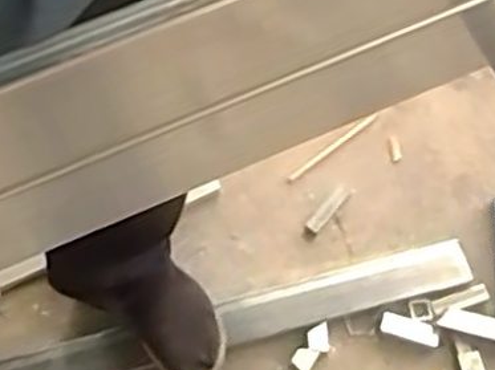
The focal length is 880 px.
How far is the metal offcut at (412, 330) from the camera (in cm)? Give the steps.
Opposite edges: (380, 321), (439, 338)
True span: about 8.3 cm
Span in the image = sqrt((439 - 380)^2 + (338 - 321)^2) = 61 px
Depth = focal length * true span / span in the image = 880 * 8.3 / 61 = 119.7 cm
